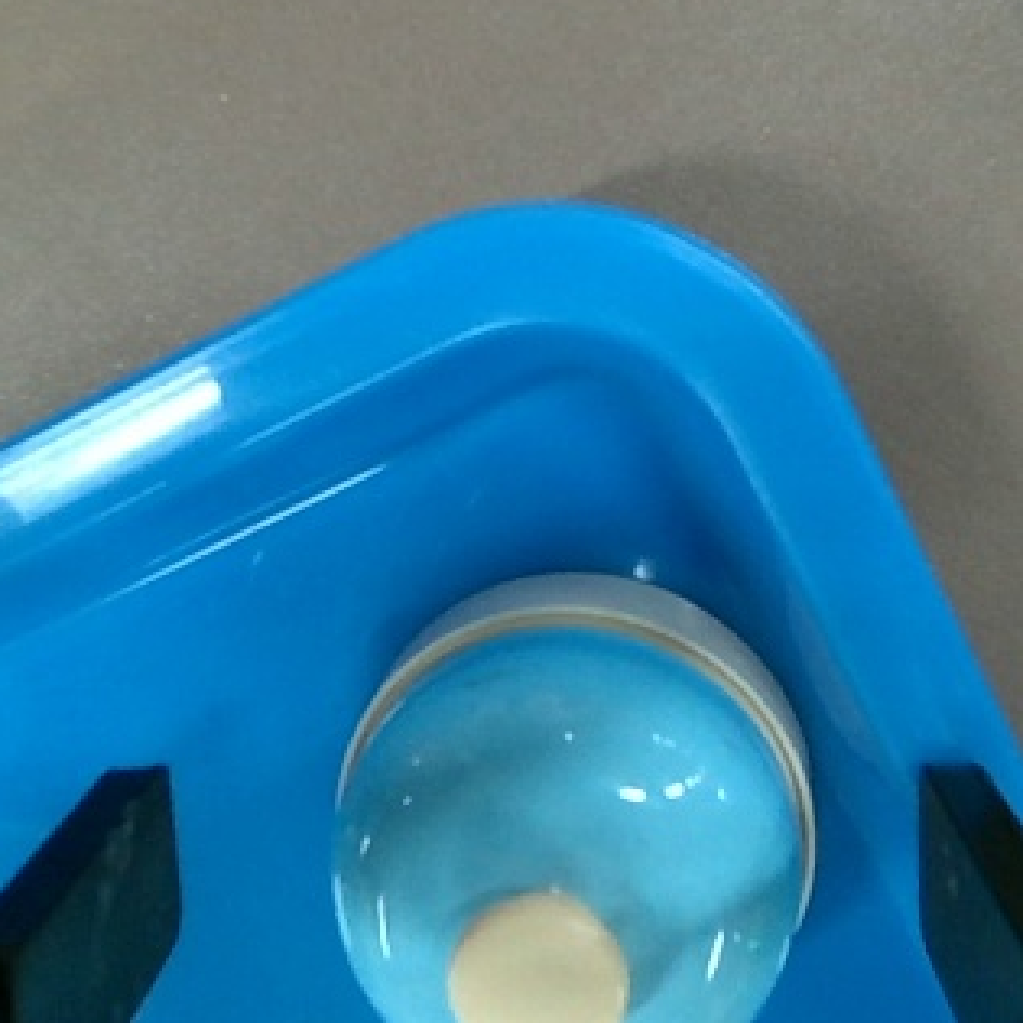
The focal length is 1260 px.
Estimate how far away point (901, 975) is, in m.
0.178
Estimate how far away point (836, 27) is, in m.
0.166
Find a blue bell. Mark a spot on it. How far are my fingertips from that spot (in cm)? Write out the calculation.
Where the fingertips would meet: at (544, 784), depth ~ 16.4 cm
Blue bell: at (573, 826), depth ~ 13.9 cm
Forward = object depth - fingertip depth = 13.9 - 16.4 = -2.5 cm
Right of the fingertips ~ 0.5 cm
Down from the fingertips ~ -0.4 cm
Total distance = sqrt(forward**2 + right**2 + down**2) = sqrt((-2.5)**2 + 0.5**2 + (-0.4)**2) = 2.6 cm
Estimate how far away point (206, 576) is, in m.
0.178
